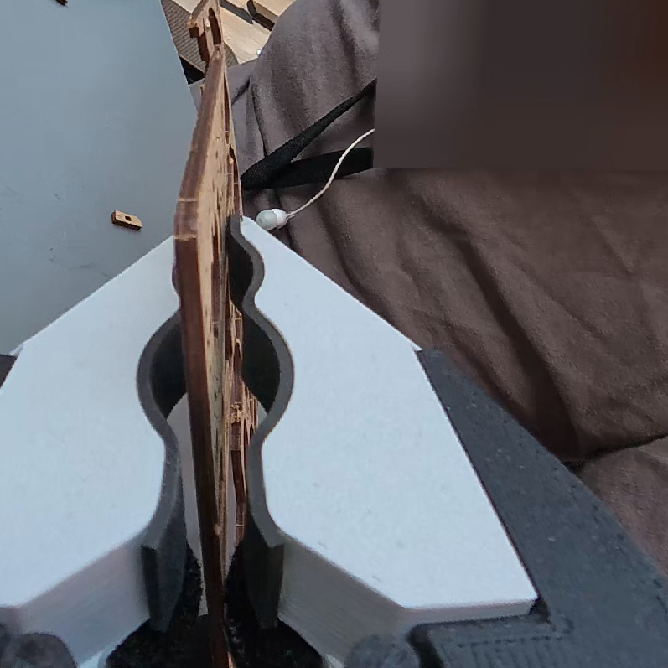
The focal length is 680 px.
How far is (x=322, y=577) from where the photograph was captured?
70mm

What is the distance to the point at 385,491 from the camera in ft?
0.257

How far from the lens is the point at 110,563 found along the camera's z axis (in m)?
0.067

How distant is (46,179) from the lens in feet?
0.832

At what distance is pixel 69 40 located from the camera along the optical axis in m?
0.305

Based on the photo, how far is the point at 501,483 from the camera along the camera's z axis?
81mm

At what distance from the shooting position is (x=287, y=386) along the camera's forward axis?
9.1 cm

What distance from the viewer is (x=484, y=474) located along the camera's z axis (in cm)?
8.2
